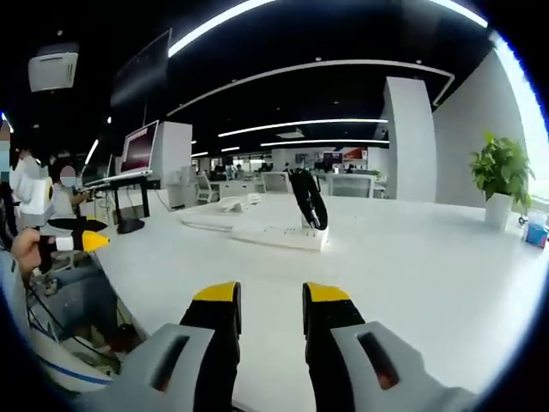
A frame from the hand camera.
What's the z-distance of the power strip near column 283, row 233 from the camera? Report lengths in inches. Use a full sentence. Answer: The camera is separated from the power strip near column 283, row 233 by 14.0 inches.
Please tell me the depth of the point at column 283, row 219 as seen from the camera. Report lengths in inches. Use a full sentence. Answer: The range from the camera to the point at column 283, row 219 is 22.5 inches.
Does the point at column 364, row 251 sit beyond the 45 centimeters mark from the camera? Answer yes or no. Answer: No
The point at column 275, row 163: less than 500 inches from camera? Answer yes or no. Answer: Yes
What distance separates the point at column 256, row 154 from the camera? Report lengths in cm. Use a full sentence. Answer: Relative to the camera, the point at column 256, row 154 sits at a depth of 516.4 centimeters.
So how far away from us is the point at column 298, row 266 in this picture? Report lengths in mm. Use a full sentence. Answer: The camera is separated from the point at column 298, row 266 by 277 millimeters.
